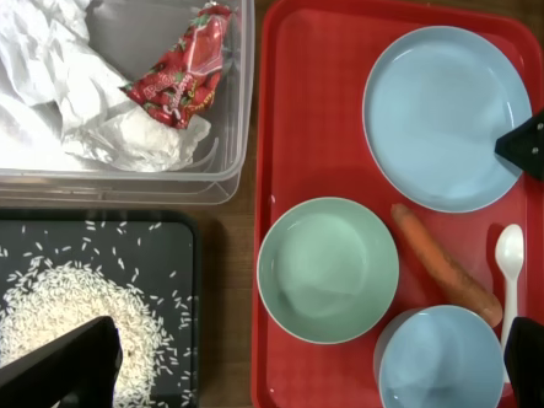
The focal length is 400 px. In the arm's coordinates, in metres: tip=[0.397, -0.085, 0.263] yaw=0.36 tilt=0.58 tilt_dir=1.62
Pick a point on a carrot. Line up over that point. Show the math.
Carrot: at (467, 294)
Going straight down, the gripper lands at: (257, 265)
Error right in the image ≈ 0.193 m
Error up in the image ≈ -0.028 m
Image right, in the arm's axes = (cos(yaw), sin(yaw)) = (cos(0.36), sin(0.36)) = (0.936, 0.352)
Image up, in the arm's axes = (-sin(yaw), cos(yaw)) = (-0.352, 0.936)
Move = error right × image right + error up × image up = 0.193 × (0.936, 0.352) + (-0.028) × (-0.352, 0.936) = (0.191, 0.042) m
Goal = tip + move = (0.397, -0.085) + (0.191, 0.042) = (0.588, -0.043) m
Distance to move = √(0.191² + 0.042²) = 0.196 m
Lined up already (within 0.02 m)? 0.196 ≥ 0.02, so no
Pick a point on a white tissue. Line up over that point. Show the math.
White tissue: at (60, 73)
Going straight down, the gripper lands at: (257, 265)
Error right in the image ≈ -0.152 m
Error up in the image ≈ 0.143 m
Image right, in the arm's axes = (cos(yaw), sin(yaw)) = (cos(0.36), sin(0.36)) = (0.936, 0.352)
Image up, in the arm's axes = (-sin(yaw), cos(yaw)) = (-0.352, 0.936)
Move = error right × image right + error up × image up = -0.152 × (0.936, 0.352) + 0.143 × (-0.352, 0.936) = (-0.193, 0.080) m
Goal = tip + move = (0.397, -0.085) + (-0.193, 0.080) = (0.204, -0.005) m
Distance to move = √((-0.193)² + 0.080²) = 0.209 m
Lined up already (within 0.02 m)? 0.209 ≥ 0.02, so no
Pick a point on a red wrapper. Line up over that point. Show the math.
Red wrapper: at (172, 91)
Going straight down, the gripper lands at: (257, 265)
Error right in the image ≈ -0.073 m
Error up in the image ≈ 0.139 m
Image right, in the arm's axes = (cos(yaw), sin(yaw)) = (cos(0.36), sin(0.36)) = (0.936, 0.352)
Image up, in the arm's axes = (-sin(yaw), cos(yaw)) = (-0.352, 0.936)
Move = error right × image right + error up × image up = -0.073 × (0.936, 0.352) + 0.139 × (-0.352, 0.936) = (-0.117, 0.104) m
Goal = tip + move = (0.397, -0.085) + (-0.117, 0.104) = (0.280, 0.019) m
Distance to move = √((-0.117)² + 0.104²) = 0.157 m
Lined up already (within 0.02 m)? 0.157 ≥ 0.02, so no
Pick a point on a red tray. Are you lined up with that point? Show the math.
Red tray: at (330, 28)
Going straight down, the gripper lands at: (257, 265)
Error right in the image ≈ 0.067 m
Error up in the image ≈ 0.225 m
Image right, in the arm's axes = (cos(yaw), sin(yaw)) = (cos(0.36), sin(0.36)) = (0.936, 0.352)
Image up, in the arm's axes = (-sin(yaw), cos(yaw)) = (-0.352, 0.936)
Move = error right × image right + error up × image up = 0.067 × (0.936, 0.352) + 0.225 × (-0.352, 0.936) = (-0.016, 0.234) m
Goal = tip + move = (0.397, -0.085) + (-0.016, 0.234) = (0.381, 0.149) m
Distance to move = √((-0.016)² + 0.234²) = 0.235 m
Lined up (within 0.02 m)? 0.235 ≥ 0.02, so no
